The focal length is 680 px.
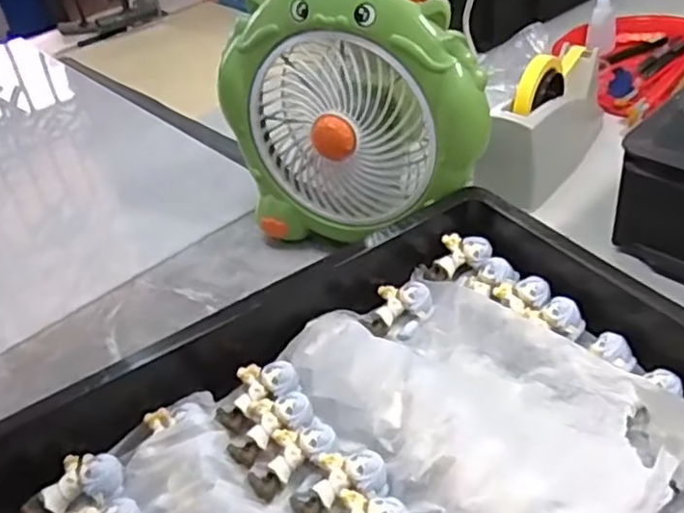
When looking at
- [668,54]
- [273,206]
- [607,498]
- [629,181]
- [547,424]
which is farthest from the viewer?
[668,54]

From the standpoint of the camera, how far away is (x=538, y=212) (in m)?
0.695

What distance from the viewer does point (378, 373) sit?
49.1cm

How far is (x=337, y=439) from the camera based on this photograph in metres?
0.466

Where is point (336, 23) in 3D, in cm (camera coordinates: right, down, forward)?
(-0.4, -18.7, 54.6)

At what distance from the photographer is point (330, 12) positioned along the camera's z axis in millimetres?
543

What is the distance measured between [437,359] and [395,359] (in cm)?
4.8

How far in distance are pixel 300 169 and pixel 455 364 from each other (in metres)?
0.250

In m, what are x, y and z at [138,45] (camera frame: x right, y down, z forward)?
(-0.344, -0.357, 1.159)

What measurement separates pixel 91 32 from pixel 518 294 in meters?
1.128

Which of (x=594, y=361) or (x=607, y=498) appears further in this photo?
(x=594, y=361)

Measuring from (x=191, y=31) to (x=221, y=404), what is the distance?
85.9 centimetres

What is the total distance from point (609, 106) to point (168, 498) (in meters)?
0.666

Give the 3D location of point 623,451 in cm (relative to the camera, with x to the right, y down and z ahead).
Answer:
(17.5, 12.2, 42.3)

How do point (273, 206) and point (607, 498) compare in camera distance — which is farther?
point (273, 206)

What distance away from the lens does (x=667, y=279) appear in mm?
607

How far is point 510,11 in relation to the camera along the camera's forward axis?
991mm

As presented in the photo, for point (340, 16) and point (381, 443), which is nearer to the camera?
point (381, 443)

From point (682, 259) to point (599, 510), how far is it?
29.1 centimetres

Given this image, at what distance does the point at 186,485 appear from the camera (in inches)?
17.92

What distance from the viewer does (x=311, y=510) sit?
41.9cm

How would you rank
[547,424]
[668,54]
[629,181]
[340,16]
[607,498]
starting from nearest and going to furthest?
[607,498] → [547,424] → [340,16] → [629,181] → [668,54]

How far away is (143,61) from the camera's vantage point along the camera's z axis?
3.621 feet
